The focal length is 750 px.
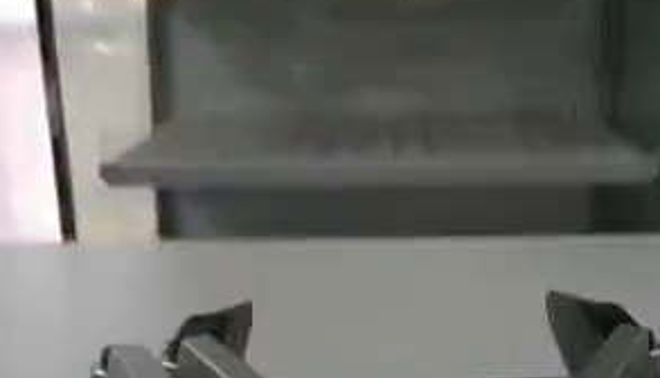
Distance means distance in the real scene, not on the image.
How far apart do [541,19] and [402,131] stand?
0.385 metres

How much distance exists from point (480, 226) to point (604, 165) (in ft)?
1.384

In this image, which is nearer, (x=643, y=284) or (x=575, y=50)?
(x=643, y=284)

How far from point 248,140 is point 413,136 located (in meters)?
0.297

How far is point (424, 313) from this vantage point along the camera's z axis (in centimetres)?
51.7

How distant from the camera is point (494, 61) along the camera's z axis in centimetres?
150.4

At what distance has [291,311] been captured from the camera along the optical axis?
0.531 metres

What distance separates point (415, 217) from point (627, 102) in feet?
1.585

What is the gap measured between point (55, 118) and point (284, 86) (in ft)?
1.792

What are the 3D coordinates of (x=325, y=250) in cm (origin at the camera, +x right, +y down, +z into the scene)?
(-0.3, 5.2, 64.2)

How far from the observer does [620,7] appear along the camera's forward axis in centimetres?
139.3

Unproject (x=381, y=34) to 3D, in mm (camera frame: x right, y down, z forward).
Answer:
(108, -315, 1514)

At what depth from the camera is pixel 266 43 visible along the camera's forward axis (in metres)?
1.542

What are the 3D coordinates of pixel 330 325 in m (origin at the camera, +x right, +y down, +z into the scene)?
(0.001, 0.091, 0.508)

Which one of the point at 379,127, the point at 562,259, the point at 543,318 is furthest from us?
the point at 379,127

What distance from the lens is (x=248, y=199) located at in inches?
62.81

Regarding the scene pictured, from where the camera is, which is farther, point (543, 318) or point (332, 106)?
point (332, 106)

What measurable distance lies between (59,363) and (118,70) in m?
1.430

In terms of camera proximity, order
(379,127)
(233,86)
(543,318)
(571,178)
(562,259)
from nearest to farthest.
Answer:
(543,318), (562,259), (571,178), (379,127), (233,86)

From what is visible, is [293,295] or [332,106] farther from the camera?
[332,106]

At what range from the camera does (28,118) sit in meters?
1.891

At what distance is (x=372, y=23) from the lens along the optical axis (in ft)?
4.949

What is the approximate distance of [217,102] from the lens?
1.584 m
